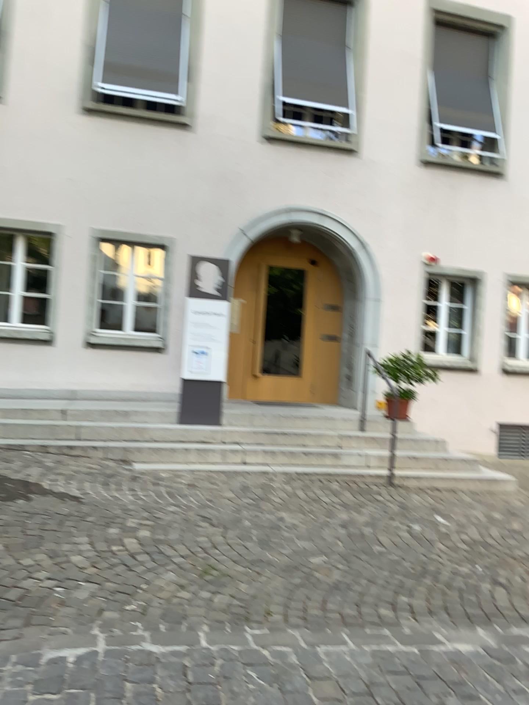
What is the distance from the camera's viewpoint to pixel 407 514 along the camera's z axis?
491cm

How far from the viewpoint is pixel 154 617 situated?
2.91 meters

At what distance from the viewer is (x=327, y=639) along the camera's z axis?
2.81 m

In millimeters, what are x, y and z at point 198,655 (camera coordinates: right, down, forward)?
(-283, 1352, 2553)

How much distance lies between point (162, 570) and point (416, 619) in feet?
4.79

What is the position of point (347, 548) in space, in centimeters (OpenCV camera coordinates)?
(58, 142, 410)

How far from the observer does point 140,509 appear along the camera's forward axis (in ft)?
14.9

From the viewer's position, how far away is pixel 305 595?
3314 millimetres

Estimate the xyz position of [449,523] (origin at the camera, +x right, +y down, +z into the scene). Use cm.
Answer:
(152, 146, 480)

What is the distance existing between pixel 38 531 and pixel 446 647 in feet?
8.47

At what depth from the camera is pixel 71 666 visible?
239cm

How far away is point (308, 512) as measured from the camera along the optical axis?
4.83m

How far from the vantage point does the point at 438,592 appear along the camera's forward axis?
138 inches

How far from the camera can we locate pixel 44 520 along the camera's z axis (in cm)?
406
